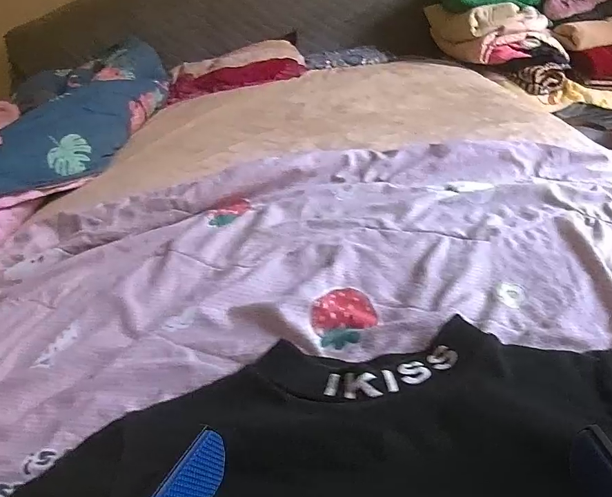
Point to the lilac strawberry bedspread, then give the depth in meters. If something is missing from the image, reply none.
430,235, 0.430 metres
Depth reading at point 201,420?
The distance from the camera to point 201,420 is 0.256 metres.
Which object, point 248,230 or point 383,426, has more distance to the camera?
Between point 248,230 and point 383,426, the greater distance from the camera belongs to point 248,230.
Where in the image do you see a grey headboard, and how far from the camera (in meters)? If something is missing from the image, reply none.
230,7, 1.645 metres
